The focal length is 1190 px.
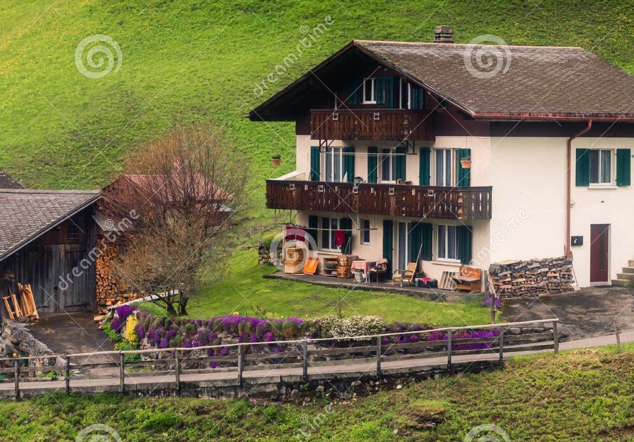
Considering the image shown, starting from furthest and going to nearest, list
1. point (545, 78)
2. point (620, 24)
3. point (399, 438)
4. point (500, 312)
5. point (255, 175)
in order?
1. point (620, 24)
2. point (255, 175)
3. point (545, 78)
4. point (500, 312)
5. point (399, 438)

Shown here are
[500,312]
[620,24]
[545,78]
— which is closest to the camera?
[500,312]

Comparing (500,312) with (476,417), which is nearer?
(476,417)

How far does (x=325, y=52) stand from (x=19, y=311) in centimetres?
3865

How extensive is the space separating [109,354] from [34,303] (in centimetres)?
784

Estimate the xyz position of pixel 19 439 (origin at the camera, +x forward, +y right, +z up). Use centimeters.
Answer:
(3157, -765, -561)

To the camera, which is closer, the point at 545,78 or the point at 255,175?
the point at 545,78

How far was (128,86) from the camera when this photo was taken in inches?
3065

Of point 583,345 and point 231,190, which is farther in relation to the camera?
point 231,190

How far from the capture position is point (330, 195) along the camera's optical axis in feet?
137

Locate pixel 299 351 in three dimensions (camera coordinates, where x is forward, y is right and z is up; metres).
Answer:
(31.80, -0.45, -3.44)

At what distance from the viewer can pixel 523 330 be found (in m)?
31.9

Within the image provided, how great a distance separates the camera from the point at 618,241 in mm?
39982

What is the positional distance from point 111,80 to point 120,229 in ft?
127

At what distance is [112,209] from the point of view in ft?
143

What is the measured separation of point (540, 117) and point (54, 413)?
17.0 m

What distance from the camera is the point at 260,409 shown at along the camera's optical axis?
30298 mm

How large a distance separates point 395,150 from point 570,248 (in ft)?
22.5

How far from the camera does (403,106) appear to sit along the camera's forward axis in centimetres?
4048

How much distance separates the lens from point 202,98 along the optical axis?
7332 cm

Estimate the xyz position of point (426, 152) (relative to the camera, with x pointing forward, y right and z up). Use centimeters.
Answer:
(3960, 366, 229)

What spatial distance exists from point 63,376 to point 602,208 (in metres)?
18.2

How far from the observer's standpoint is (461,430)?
1080 inches
